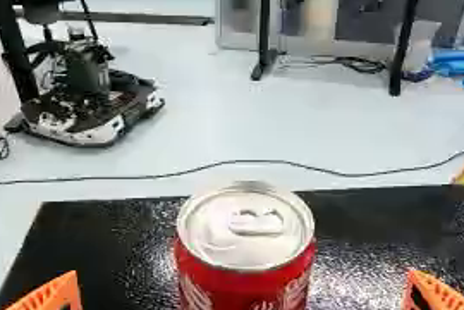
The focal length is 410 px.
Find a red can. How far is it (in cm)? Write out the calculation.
Pixel: (246, 233)
Endpoints: (181, 297), (305, 297)
Size in the image = 305 − 181 = 124 px
True size ≈ 5.1 cm
Depth = focal length × true size ÷ size in the image = 410 × 5.1 ÷ 124 = 16.9 cm
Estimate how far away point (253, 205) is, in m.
0.175
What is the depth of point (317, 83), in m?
2.629
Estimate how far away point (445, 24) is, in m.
2.764
